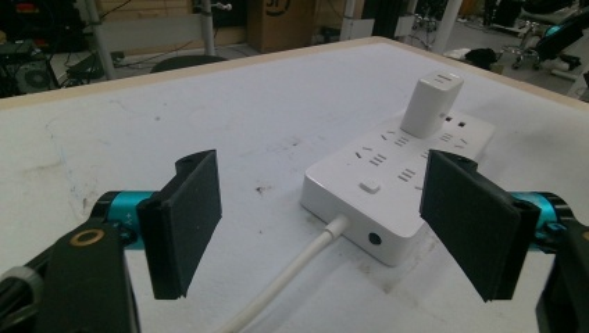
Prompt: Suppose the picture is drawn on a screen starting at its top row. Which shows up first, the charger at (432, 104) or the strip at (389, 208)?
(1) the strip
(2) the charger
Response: (2)

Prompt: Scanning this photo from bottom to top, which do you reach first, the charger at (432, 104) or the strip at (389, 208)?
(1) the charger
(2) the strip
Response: (2)

